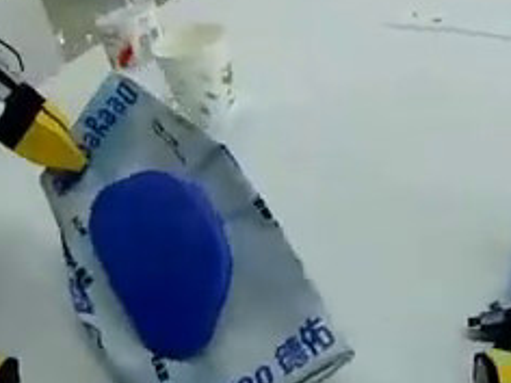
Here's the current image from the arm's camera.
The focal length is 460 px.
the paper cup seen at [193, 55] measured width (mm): 56
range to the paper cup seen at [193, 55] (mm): 380
